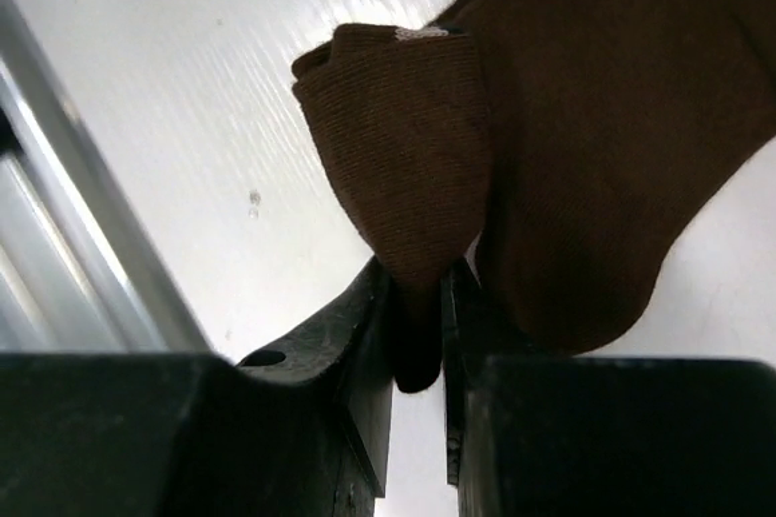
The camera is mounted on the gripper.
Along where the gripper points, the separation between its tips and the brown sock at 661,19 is 33 millimeters.
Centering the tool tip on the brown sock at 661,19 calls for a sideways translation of 59 millimeters to the right.
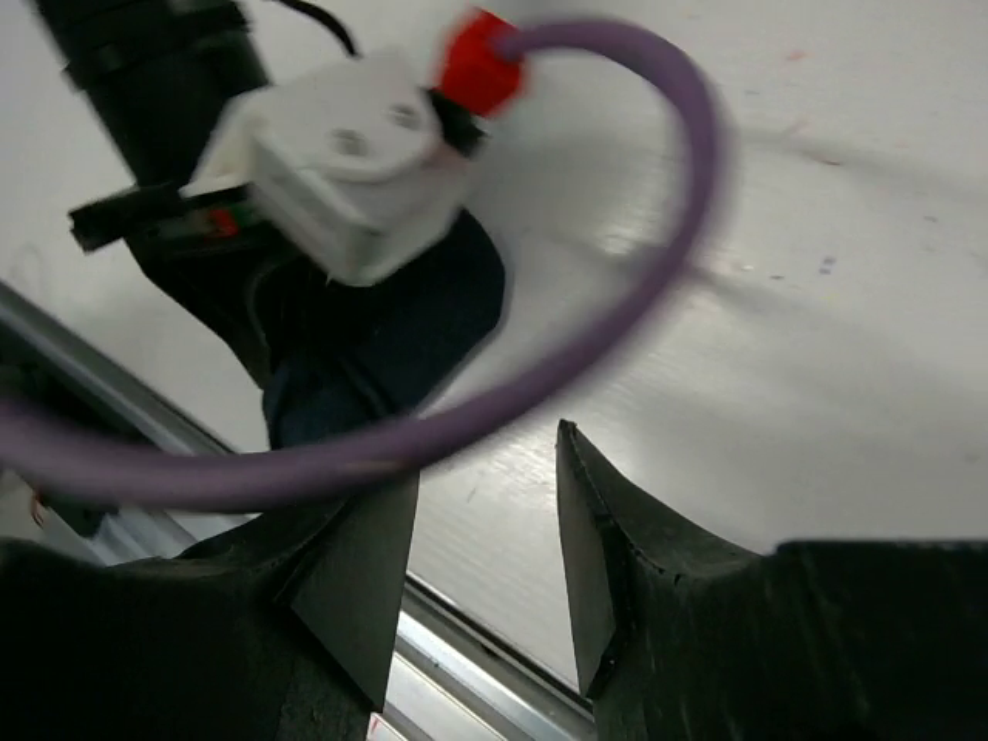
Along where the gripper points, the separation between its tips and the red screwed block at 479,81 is 70 millimeters.
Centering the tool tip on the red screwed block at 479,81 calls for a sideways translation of 2 millimeters to the left.
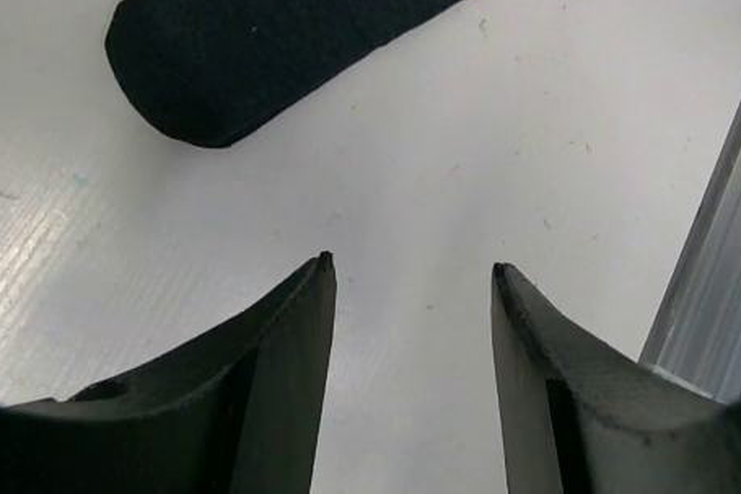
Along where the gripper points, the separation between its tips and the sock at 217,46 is 170 millimeters.
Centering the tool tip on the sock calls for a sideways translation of 103 millimeters to the left.
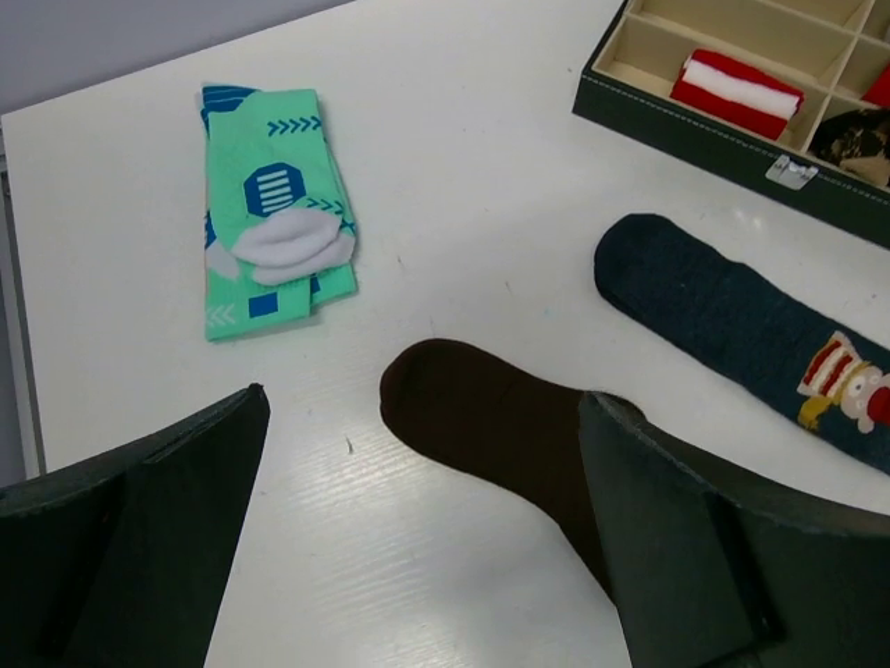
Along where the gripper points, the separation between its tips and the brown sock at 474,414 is 123 millimeters.
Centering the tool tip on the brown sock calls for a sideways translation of 27 millimeters to the right.
